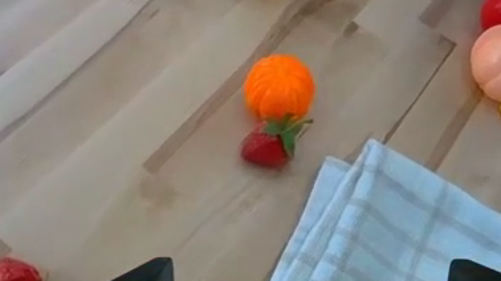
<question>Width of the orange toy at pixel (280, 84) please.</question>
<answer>5.2 centimetres</answer>
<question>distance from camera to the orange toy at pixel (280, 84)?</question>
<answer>30.7 centimetres</answer>
